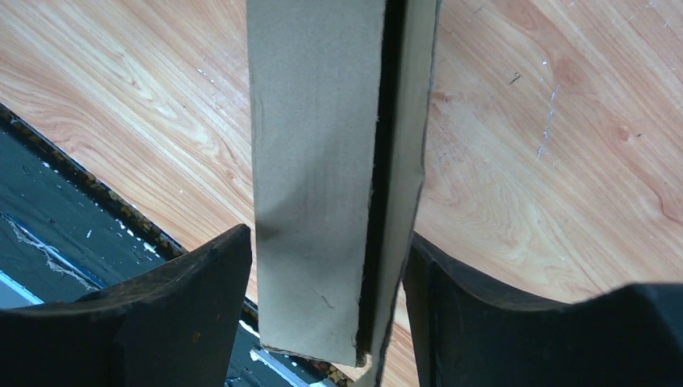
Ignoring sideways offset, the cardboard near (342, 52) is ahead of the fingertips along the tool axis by 3.0cm.
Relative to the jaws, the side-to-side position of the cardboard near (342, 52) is 0.7cm right.
